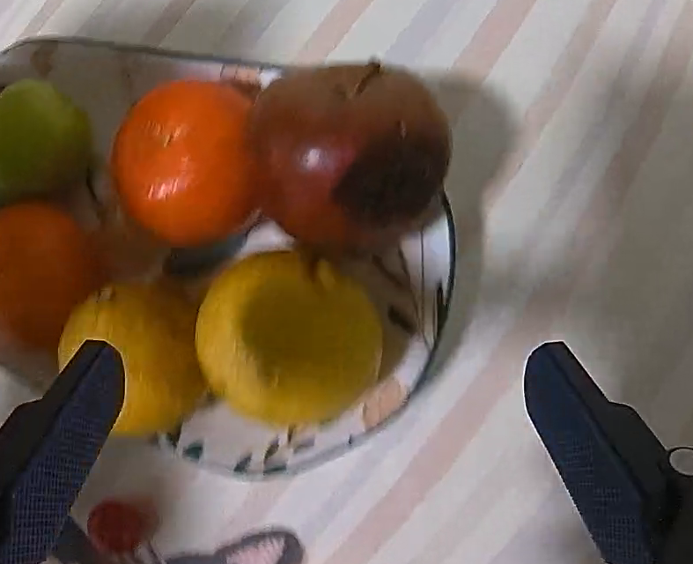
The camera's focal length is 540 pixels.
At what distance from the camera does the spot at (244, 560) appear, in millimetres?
Around 225mm.
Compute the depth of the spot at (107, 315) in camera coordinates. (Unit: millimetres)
Around 171mm.
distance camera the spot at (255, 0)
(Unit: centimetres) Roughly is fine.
Around 24cm.
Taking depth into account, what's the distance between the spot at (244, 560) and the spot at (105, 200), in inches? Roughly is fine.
Around 7in.
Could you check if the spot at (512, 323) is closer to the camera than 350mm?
Yes.
